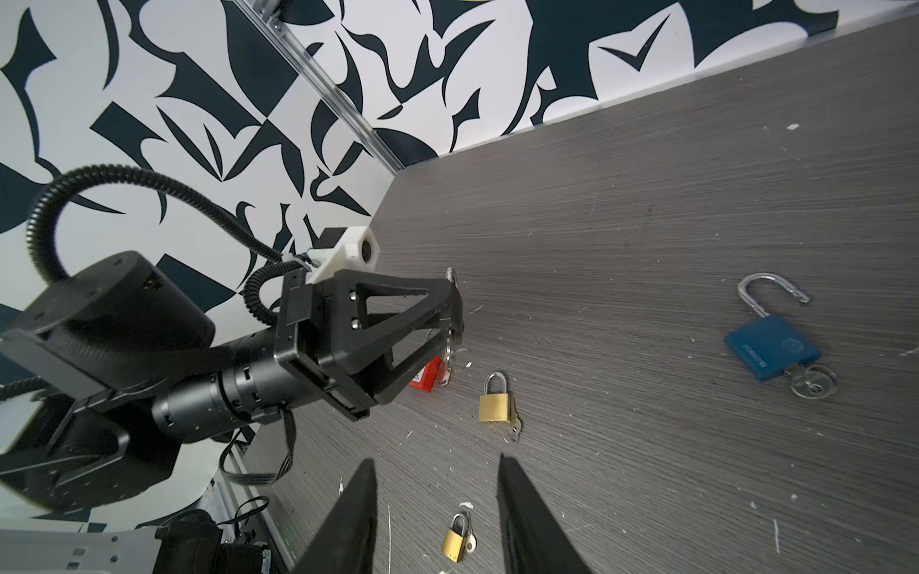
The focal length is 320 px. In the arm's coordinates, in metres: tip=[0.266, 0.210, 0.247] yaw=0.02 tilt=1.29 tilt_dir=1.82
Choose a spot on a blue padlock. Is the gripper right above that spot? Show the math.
Blue padlock: at (771, 353)
Spot straight below the gripper: (638, 549)
Gap right in the image ~ 0.131 m
Gap up in the image ~ 0.094 m
Image right, in the arm's axes = (cos(yaw), sin(yaw)) = (cos(0.02), sin(0.02)) = (1.000, 0.020)
Image up, in the arm's axes = (-sin(yaw), cos(yaw)) = (-0.020, 1.000)
Move = gap right * image right + gap up * image up = 0.131 * (1.000, 0.020) + 0.094 * (-0.020, 1.000) = (0.129, 0.097) m
Target = tip + move = (0.266, 0.210) + (0.129, 0.097) = (0.395, 0.307) m
Distance to move = sqrt(0.129**2 + 0.097**2) = 0.161 m
Lined up (within 0.02 m)? 0.161 >= 0.02, so no
